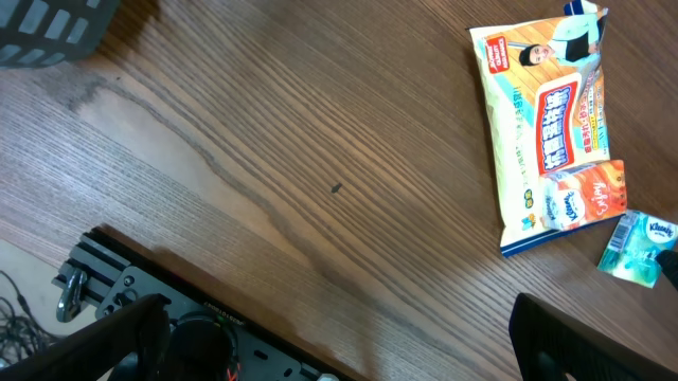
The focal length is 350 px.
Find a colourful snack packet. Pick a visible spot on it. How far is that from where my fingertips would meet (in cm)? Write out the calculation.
Where the fingertips would meet: at (336, 313), depth ≈ 9.5 cm
Colourful snack packet: at (643, 236), depth ≈ 36.1 cm
Ahead = object depth - fingertip depth = 36.1 - 9.5 = 26.6 cm
Right of the fingertips ≈ 32.3 cm
Down from the fingertips ≈ 1.4 cm
Distance = √(ahead² + right² + down²) = √(26.6² + 32.3² + 1.4²) = 41.9 cm
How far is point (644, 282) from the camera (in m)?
0.368
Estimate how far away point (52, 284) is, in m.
0.340
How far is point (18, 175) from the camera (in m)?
0.318
